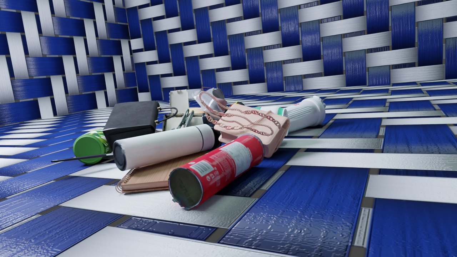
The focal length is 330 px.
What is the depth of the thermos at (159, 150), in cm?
74.2
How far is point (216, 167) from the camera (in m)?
0.56
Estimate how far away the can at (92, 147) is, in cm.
93.3
